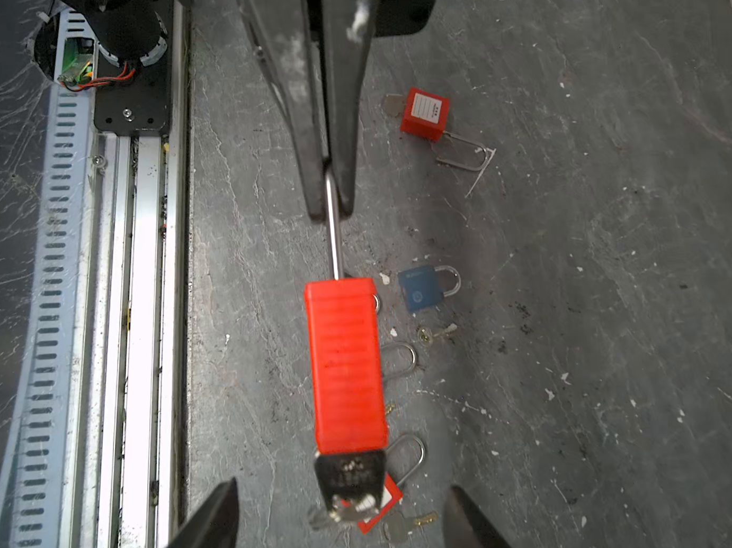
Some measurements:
I need to know whether the dark blue padlock near column 417, row 281 is less than 7 inches from the hand's fingertips. Answer yes or no.
no
